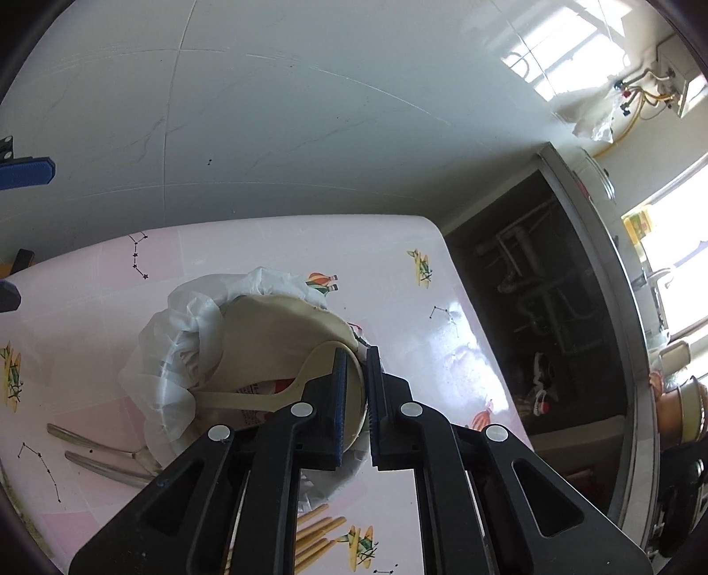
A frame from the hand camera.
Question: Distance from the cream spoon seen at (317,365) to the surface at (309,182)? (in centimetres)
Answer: 60.7 cm

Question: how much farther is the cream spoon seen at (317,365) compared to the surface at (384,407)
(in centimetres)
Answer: 2.8 cm

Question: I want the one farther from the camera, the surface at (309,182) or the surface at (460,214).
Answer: The surface at (460,214)

